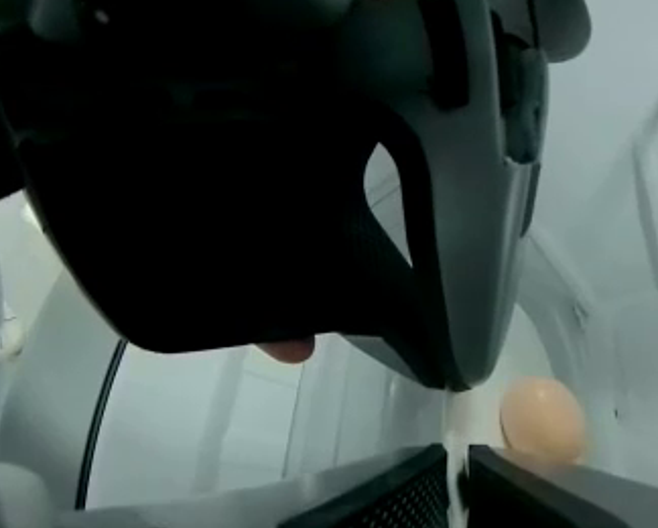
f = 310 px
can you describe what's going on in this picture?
a big dark and grey piece of equipment fills much of the upper part of the view, with pale, whitish surfaces behind it. a smooth, rounded peach-coloured object that looks like an egg sits at the lower right, and a bit of something pinkish pokes out below the dark part. two dark-tipped jaws come in at the bottom edge.
Which of the spot at pixel (386,96) and the point at pixel (541,423) is at the front, depth-wise?
The spot at pixel (386,96) is nearer the lens.
Which sits in front relative to the camera, the spot at pixel (453,248) or the spot at pixel (246,459)?
The spot at pixel (453,248) is the nearer one.
Would you say the spot at pixel (516,128) is behind the spot at pixel (636,165), depth-wise, from the camera's view? Return a boolean.
false
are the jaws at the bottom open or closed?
they look nearly closed, with just a narrow gap between them.
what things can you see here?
dark and grey equipment, gripper jaws, an egg-like object, a pinkish rounded tip, a thin black line, pale surfaces
